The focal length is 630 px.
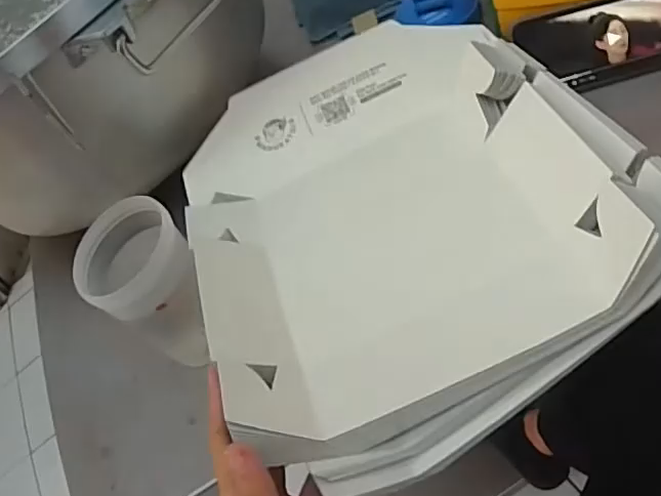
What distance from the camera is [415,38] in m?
0.52

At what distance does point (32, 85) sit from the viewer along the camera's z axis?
44.1cm

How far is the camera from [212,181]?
1.675 feet

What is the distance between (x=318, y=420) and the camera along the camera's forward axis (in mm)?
330
